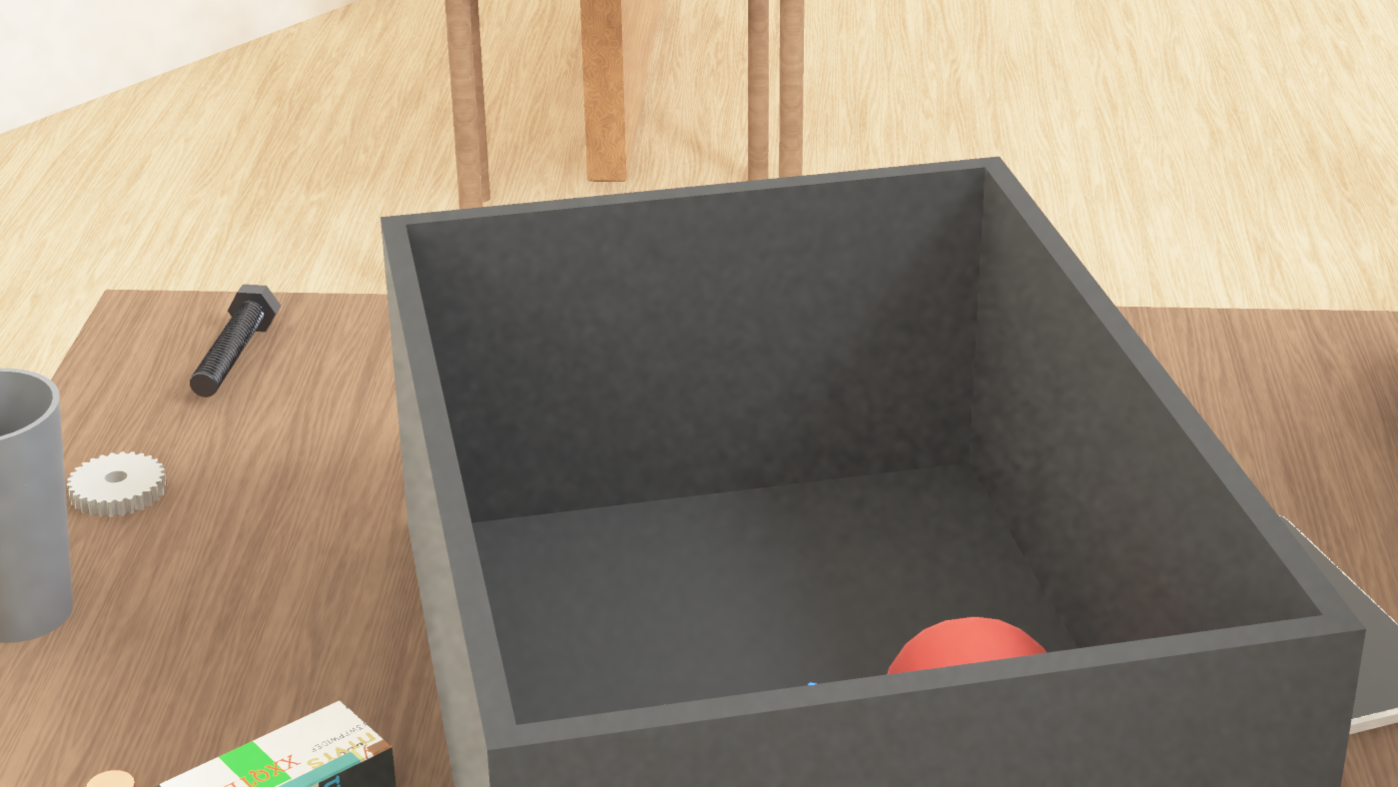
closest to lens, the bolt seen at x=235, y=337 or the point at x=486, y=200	bolt seen at x=235, y=337
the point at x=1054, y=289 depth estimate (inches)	41
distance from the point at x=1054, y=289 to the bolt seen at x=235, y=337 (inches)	19
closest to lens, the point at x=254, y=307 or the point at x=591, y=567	point at x=591, y=567
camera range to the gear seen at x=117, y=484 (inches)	47
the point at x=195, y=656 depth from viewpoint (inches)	42
